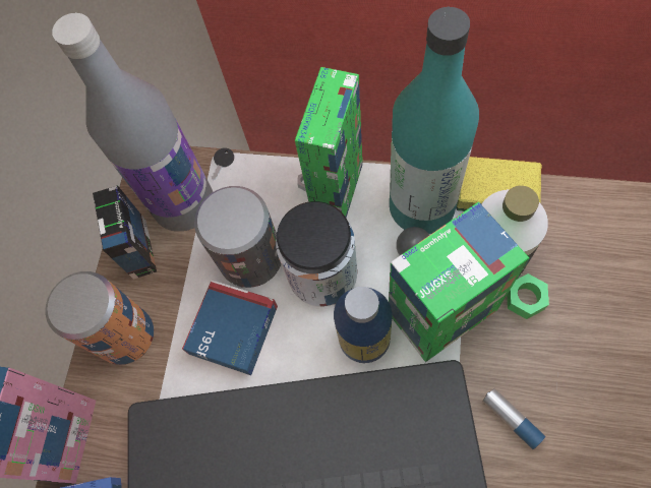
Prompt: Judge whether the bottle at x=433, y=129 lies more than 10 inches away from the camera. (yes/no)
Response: yes

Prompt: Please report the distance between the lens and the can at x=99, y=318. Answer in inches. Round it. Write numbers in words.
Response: twenty-three inches

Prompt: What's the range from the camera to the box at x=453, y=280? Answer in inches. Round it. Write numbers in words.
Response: twenty-one inches

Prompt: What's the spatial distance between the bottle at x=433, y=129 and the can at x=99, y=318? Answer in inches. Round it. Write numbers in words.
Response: fourteen inches

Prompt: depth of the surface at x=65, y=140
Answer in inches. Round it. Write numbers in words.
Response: sixty-three inches

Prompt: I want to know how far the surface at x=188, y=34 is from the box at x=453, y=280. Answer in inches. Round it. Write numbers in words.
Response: fifty-four inches

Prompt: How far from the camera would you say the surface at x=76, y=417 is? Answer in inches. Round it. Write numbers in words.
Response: twenty-five inches

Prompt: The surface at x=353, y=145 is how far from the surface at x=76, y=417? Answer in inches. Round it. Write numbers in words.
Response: fifteen inches

